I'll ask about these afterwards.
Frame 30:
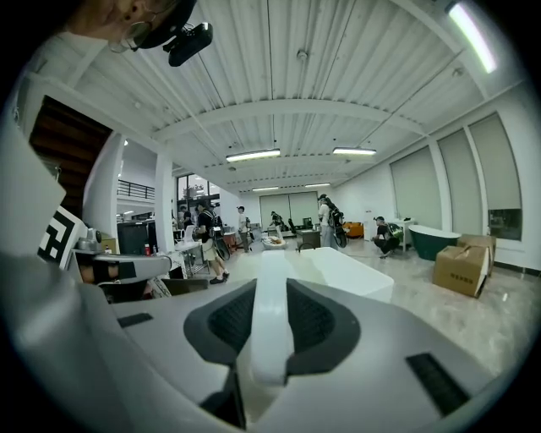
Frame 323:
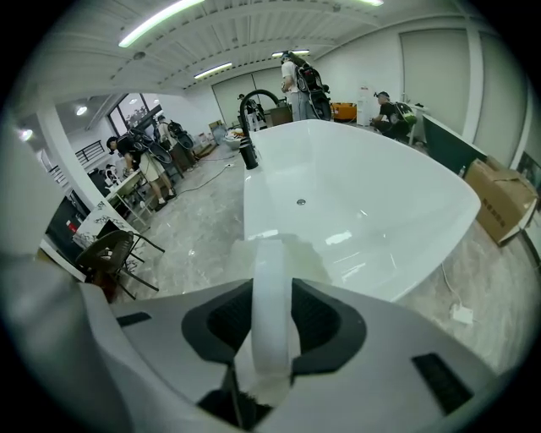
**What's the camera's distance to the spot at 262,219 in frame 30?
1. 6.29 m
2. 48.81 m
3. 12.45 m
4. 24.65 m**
1

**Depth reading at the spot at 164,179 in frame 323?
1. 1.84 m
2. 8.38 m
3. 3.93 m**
1

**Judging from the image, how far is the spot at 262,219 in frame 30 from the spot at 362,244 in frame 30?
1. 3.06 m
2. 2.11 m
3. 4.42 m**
3

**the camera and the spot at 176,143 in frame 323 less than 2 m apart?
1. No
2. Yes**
1

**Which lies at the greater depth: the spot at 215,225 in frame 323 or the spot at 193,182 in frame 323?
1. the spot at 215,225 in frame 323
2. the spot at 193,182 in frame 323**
2

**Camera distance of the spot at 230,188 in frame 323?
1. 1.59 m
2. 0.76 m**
1

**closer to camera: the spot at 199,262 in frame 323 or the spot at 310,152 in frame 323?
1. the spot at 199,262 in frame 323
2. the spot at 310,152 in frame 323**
1

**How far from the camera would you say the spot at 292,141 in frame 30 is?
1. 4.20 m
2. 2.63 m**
2

